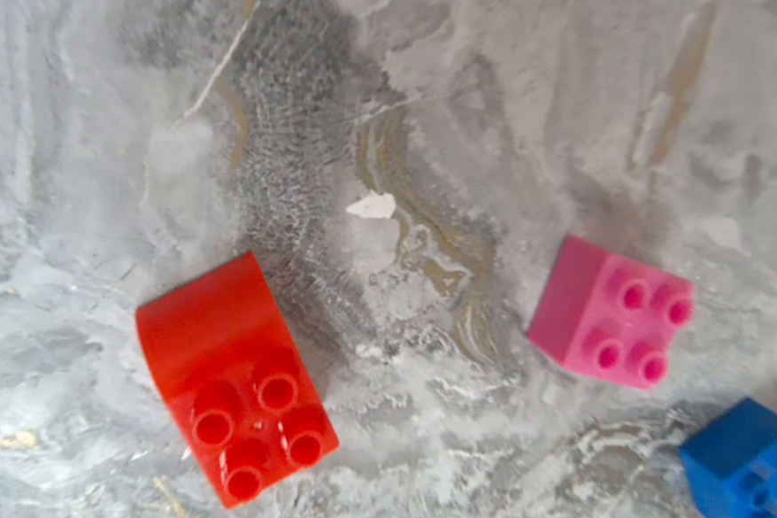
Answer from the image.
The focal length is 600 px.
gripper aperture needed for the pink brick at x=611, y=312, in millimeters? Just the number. 36
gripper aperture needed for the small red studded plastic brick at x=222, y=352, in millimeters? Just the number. 30
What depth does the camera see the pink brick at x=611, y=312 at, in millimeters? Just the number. 156
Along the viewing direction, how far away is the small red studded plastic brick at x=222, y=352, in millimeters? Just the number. 132
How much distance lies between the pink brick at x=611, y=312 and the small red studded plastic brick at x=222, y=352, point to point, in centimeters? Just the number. 10.0
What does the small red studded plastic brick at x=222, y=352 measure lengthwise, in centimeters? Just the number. 4.8
